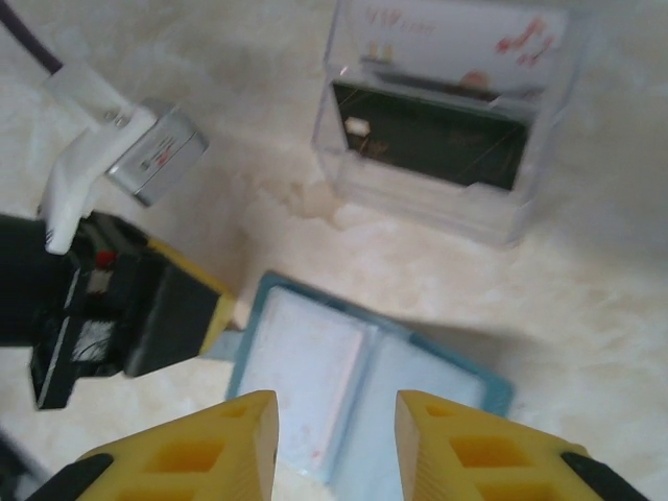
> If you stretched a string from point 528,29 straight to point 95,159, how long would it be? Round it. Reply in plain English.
~0.17m
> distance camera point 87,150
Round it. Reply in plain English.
The camera is 0.17m from point 87,150.
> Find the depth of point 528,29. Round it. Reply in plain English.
Estimated at 0.15m.
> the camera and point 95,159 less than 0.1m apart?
no
